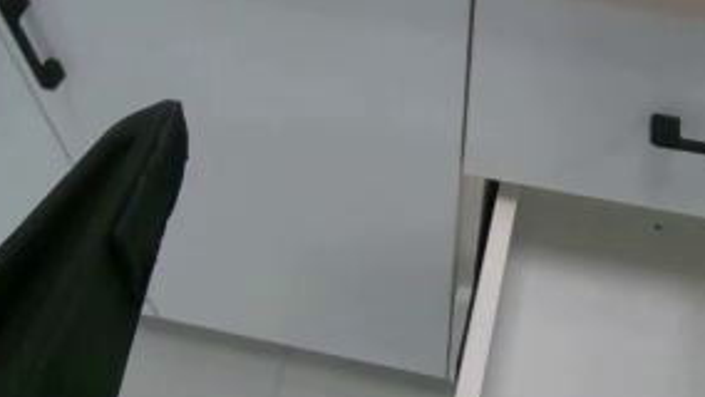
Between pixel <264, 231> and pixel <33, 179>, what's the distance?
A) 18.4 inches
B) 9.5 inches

B)

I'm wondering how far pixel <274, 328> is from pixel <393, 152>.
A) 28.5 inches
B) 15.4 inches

B)

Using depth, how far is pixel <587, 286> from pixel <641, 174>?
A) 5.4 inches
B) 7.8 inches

B)

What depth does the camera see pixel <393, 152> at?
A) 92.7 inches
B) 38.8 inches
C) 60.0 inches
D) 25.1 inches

D)

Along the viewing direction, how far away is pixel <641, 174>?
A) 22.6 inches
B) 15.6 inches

A)

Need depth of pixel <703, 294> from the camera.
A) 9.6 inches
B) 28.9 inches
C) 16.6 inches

B)

